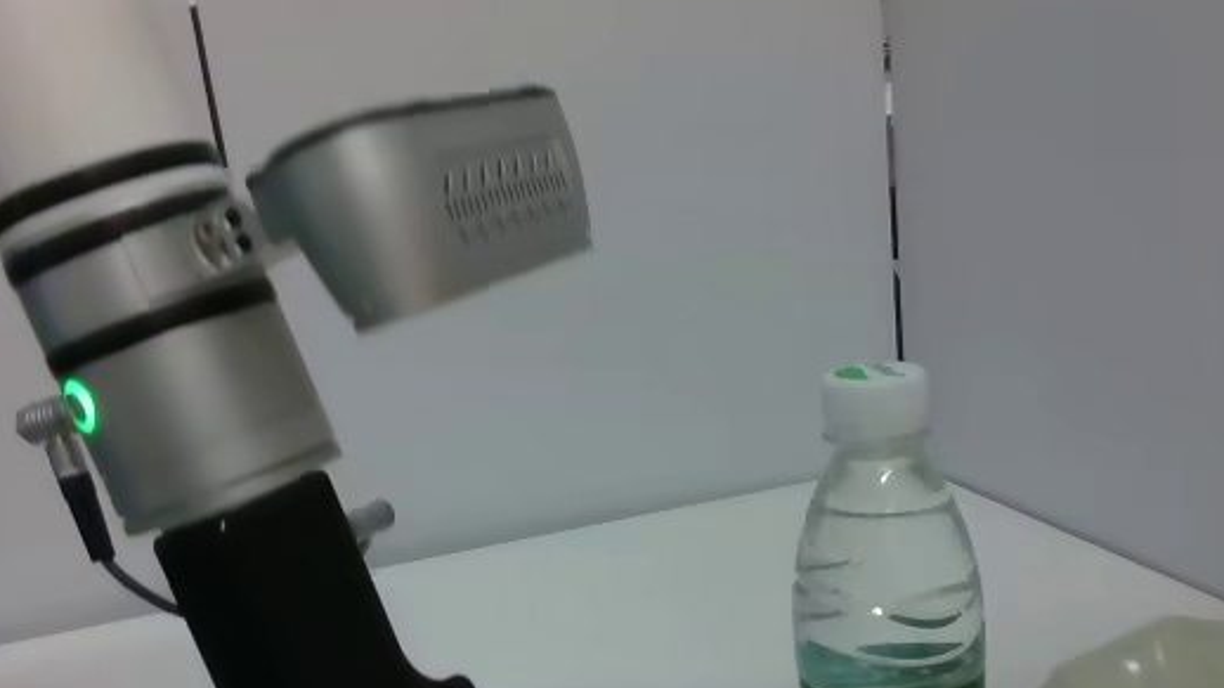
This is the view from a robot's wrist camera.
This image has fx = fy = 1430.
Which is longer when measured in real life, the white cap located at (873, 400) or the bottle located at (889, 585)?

The bottle

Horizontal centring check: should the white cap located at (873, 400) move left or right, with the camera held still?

Left

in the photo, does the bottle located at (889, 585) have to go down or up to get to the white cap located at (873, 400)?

Up

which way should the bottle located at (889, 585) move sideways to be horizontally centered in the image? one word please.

Left

